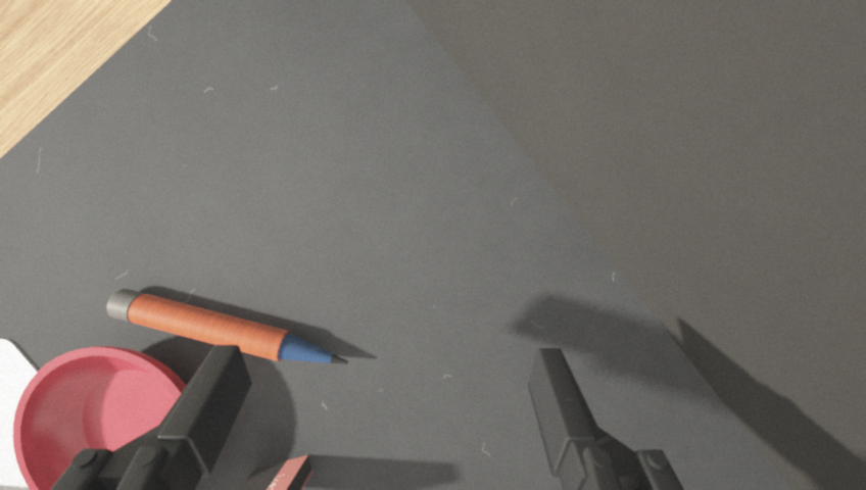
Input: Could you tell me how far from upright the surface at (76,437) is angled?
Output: 55°
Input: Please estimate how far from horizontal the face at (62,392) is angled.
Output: 45°
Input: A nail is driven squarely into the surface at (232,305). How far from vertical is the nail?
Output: 0°
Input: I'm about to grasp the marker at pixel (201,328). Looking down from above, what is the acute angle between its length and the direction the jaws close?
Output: 13°
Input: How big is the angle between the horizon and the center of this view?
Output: 86°
